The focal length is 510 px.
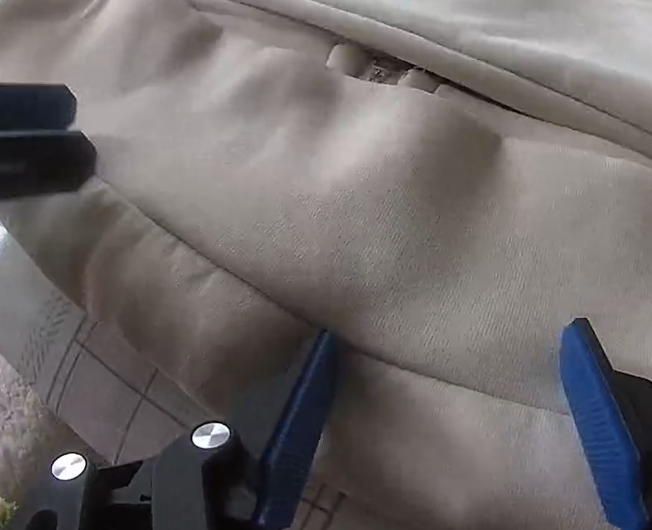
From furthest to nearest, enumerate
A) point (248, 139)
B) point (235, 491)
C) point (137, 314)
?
1. point (248, 139)
2. point (137, 314)
3. point (235, 491)

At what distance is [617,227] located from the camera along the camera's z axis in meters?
0.133

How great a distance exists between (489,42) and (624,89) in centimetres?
5.2

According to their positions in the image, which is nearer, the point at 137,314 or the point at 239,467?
the point at 239,467

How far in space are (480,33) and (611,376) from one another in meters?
0.135

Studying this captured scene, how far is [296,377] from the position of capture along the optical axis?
0.101 m

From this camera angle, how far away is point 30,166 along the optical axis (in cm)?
12.5

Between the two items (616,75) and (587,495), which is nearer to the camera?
(587,495)

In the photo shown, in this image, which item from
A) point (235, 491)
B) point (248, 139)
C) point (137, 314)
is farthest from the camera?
point (248, 139)

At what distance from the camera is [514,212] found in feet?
0.464

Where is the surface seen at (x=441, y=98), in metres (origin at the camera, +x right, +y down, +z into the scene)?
(0.037, -0.055, 0.160)

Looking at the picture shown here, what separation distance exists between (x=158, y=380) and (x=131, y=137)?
0.276 feet

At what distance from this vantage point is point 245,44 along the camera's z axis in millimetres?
189

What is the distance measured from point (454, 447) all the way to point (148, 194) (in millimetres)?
113

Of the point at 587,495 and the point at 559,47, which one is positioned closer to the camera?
the point at 587,495

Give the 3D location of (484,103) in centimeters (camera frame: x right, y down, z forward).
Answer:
(5.4, -5.6, 16.6)

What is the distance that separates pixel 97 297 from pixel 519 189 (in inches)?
4.98

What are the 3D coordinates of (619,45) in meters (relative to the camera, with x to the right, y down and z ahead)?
(0.117, -0.089, 0.169)

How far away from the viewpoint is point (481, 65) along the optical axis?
6.37 inches

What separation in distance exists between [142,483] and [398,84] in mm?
151

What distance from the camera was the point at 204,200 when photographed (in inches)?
5.91

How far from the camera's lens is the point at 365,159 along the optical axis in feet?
0.505

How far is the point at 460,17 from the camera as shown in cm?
17.8
